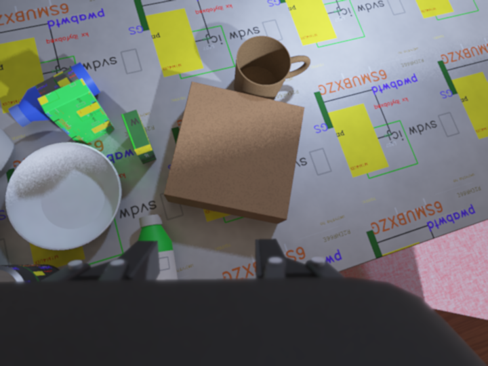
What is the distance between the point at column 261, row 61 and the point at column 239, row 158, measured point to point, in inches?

approx. 7 inches

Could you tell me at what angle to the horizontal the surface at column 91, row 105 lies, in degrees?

approx. 90°

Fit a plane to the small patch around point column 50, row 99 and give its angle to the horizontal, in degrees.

approx. 0°

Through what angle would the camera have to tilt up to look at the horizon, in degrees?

approx. 76°

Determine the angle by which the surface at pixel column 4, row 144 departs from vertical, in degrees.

approx. 2°

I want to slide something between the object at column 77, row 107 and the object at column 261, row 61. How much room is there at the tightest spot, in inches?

approx. 8 inches

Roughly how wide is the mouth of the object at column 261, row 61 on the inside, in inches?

approx. 3 inches

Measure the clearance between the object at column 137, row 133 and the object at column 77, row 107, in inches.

approx. 1 inch

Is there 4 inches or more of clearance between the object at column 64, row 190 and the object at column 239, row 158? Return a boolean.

false

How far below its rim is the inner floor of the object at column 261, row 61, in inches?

approx. 3 inches

